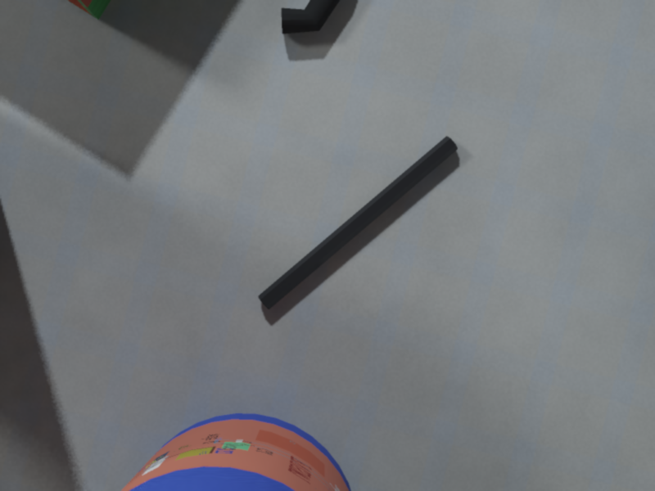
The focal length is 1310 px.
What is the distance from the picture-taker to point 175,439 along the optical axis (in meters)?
0.329

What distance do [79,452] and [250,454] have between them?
9.0 cm

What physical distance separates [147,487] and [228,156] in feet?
0.420

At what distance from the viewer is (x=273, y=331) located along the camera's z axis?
13.88 inches

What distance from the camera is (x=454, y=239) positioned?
35.3cm

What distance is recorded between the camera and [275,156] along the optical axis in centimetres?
35.3

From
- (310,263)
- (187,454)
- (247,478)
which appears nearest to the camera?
(247,478)

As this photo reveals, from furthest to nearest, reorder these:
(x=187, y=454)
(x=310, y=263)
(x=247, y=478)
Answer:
(x=310, y=263) → (x=187, y=454) → (x=247, y=478)

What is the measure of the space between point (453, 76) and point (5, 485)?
164mm

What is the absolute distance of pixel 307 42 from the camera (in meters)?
0.354

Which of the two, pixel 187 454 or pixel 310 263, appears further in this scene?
pixel 310 263

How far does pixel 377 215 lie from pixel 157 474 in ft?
0.375

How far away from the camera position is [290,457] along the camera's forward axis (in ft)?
0.962

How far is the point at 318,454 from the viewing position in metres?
0.329

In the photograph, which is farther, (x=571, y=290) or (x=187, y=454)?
(x=571, y=290)

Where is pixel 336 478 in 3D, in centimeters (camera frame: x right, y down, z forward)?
(0.2, 5.7, 32.3)

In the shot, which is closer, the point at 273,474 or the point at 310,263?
the point at 273,474

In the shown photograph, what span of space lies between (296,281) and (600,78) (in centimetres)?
9.9

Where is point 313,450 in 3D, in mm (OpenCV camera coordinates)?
(-3, 52, 329)

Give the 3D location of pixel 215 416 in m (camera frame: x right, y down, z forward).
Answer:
(-0.030, 0.046, 0.351)

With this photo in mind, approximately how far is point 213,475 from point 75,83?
145 millimetres

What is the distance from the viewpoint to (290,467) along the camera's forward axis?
280 millimetres

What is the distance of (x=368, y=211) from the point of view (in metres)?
0.349
